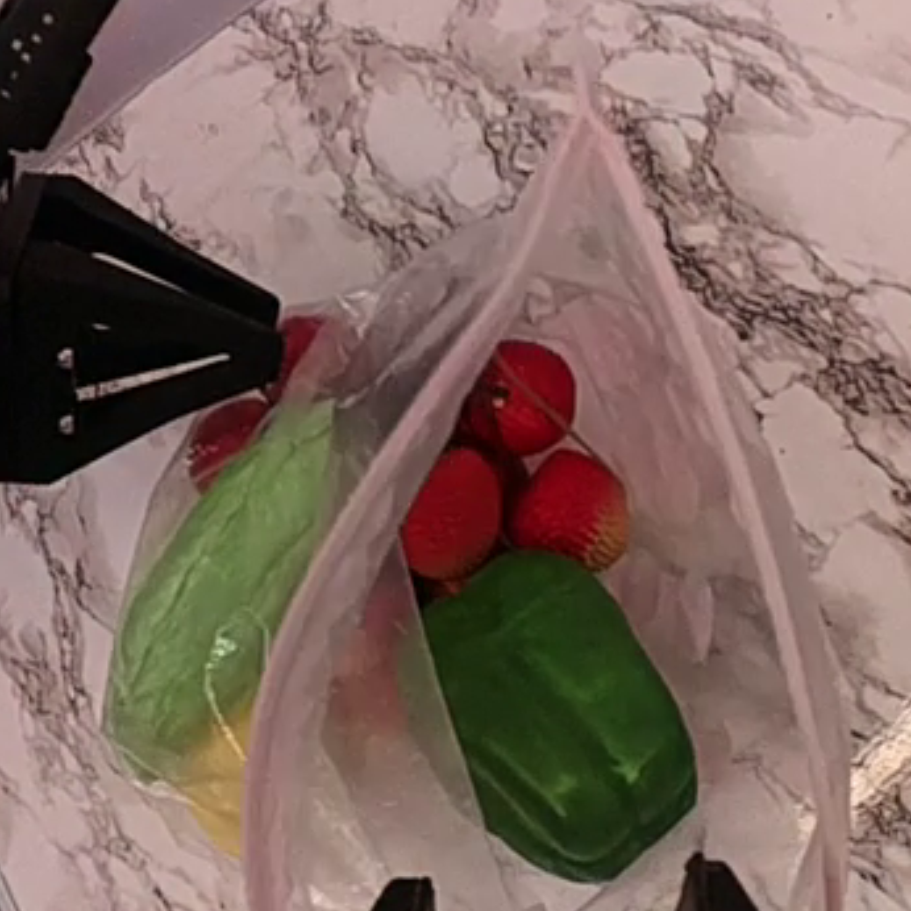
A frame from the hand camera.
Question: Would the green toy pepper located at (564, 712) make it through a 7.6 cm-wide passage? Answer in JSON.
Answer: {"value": true}

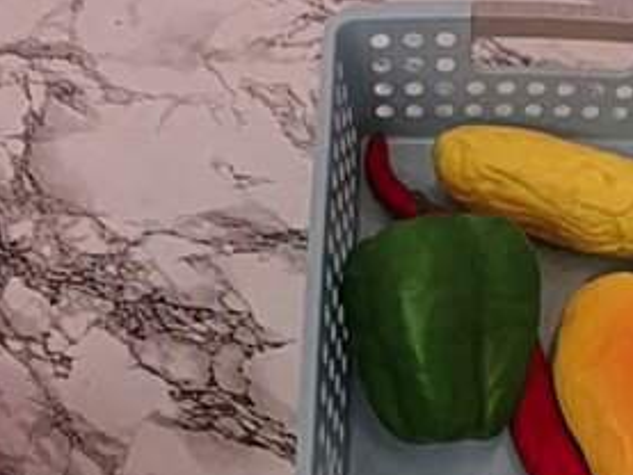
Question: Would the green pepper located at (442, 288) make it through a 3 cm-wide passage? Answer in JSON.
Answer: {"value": false}

